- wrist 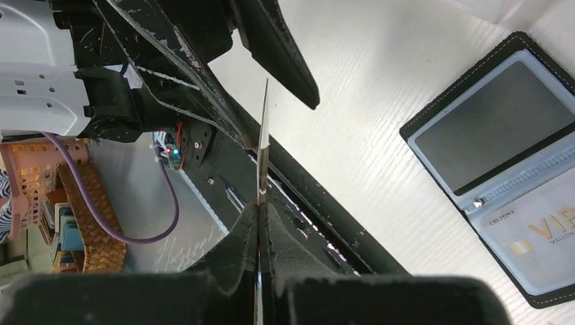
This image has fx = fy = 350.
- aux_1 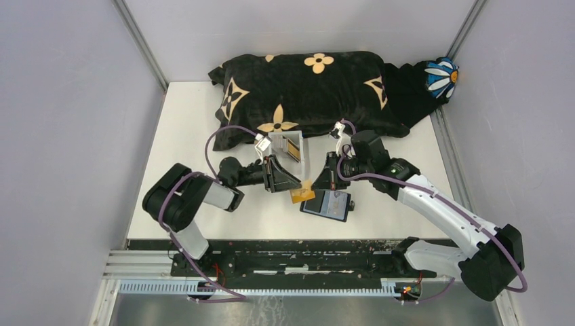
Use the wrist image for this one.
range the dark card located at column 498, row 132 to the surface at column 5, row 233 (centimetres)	104
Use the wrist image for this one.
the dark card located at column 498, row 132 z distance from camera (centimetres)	25
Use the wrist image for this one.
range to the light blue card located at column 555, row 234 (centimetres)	23
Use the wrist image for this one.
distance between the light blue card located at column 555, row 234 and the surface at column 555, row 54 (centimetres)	11
